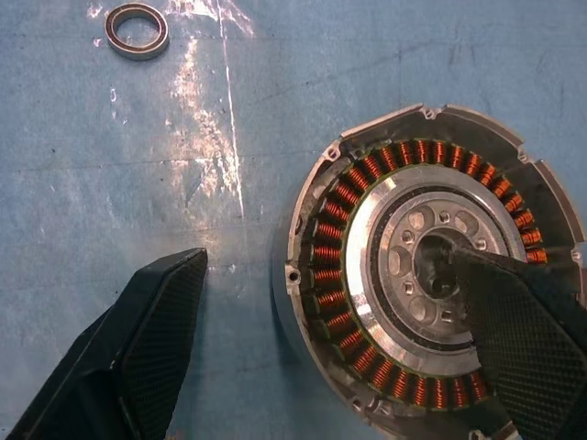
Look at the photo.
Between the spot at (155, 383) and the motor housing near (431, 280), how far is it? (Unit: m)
0.073 m.
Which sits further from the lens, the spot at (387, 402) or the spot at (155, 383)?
The spot at (387, 402).
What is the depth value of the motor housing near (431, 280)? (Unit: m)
0.100 m.
